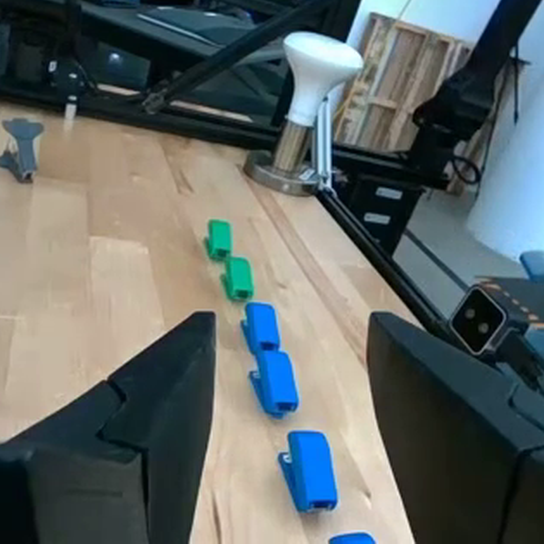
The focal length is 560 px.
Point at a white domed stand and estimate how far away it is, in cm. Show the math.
Pixel: (323, 59)
Endpoints: (279, 191), (328, 38)
Span in the image = √((328 − 279)² + (191 − 38)²) = 161 px
Real span ≈ 18.9 cm
Distance = focal length × real span / span in the image = 560 × 18.9 / 161 = 65.7 cm
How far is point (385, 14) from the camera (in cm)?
344.8
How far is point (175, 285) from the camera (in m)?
0.441
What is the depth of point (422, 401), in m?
0.080
